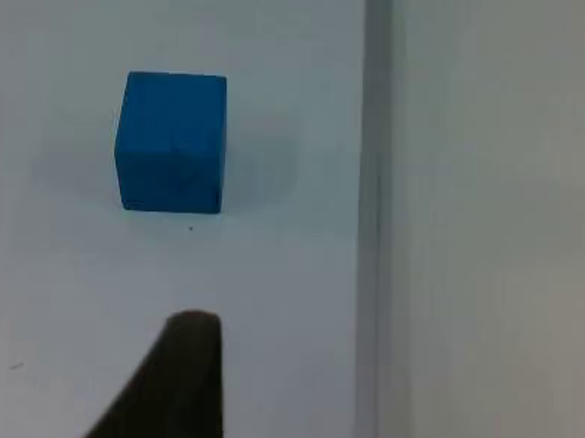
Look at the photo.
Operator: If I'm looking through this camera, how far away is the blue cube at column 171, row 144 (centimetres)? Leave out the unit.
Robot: 41.2
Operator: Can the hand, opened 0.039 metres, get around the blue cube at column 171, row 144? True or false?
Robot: False
